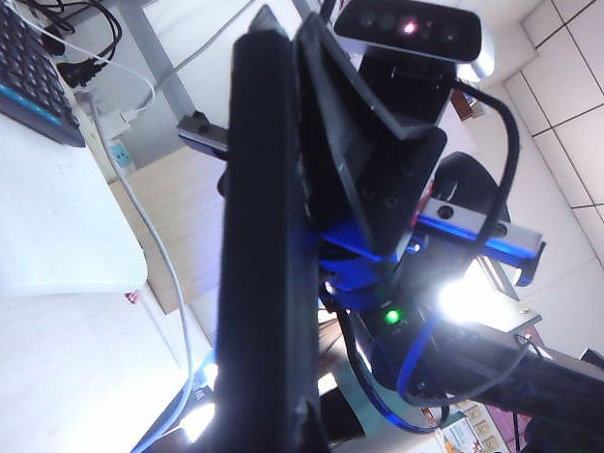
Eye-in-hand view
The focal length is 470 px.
From where the camera stands, is pixel (378, 40) or pixel (581, 446) closer? Pixel (378, 40) is closer to the camera.
Give me the range from the camera to pixel (370, 18). A rough figure will do. The camera is 0.24 m from pixel (370, 18).
Who's closer to the camera, pixel (34, 288) or pixel (361, 24)? Pixel (361, 24).
If I'm looking through this camera, how far away is pixel (185, 163)? A rough figure will do. 0.64 m.
